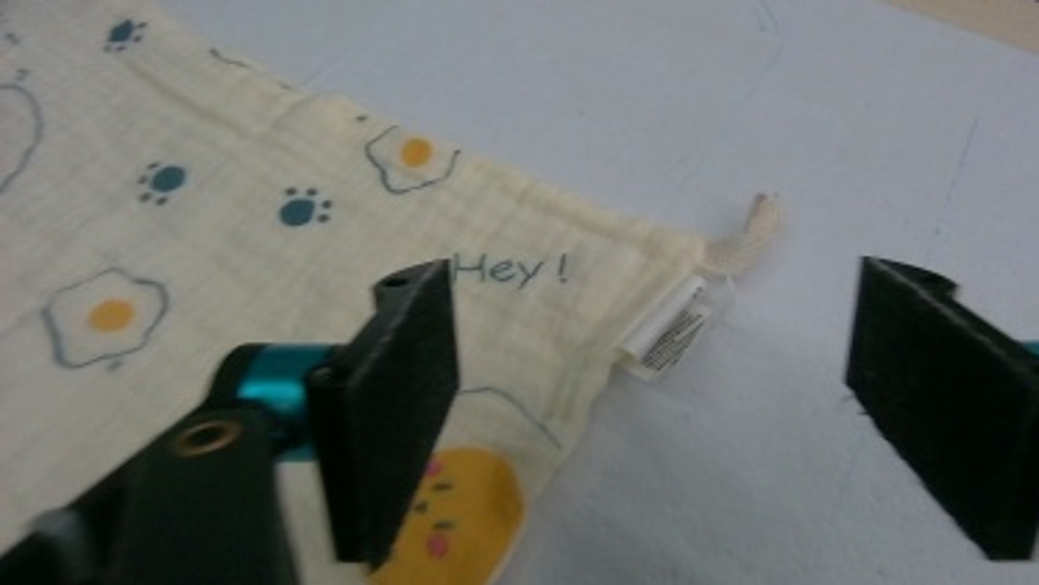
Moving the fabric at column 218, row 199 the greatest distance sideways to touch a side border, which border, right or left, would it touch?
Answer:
right
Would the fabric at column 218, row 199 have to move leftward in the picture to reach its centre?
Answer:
no
